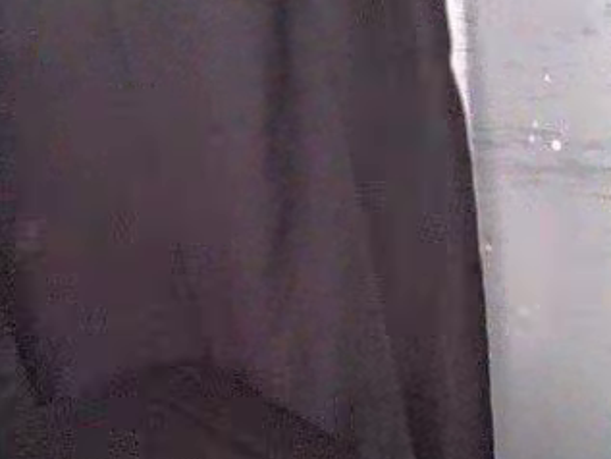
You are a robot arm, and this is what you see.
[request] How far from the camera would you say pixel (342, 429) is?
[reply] 0.880 m
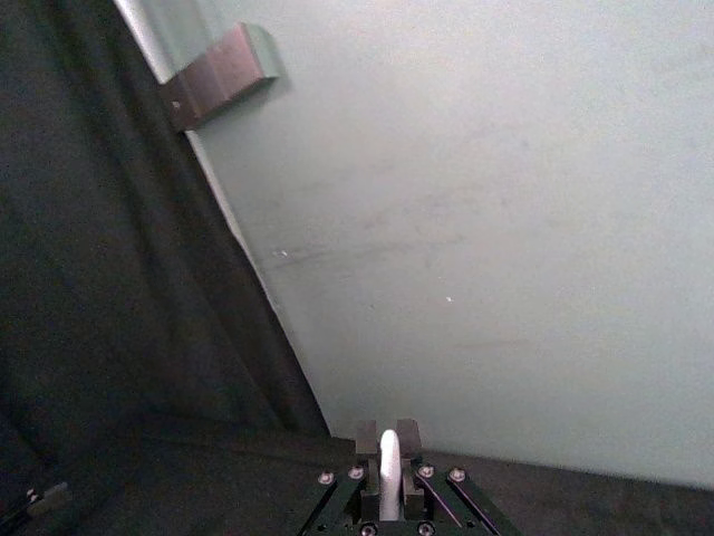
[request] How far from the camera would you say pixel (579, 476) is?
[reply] 0.373 m
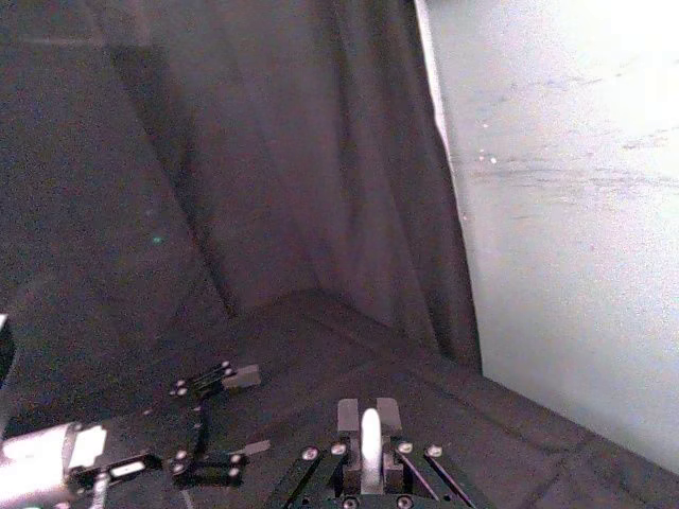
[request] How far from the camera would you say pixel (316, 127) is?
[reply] 0.769 m
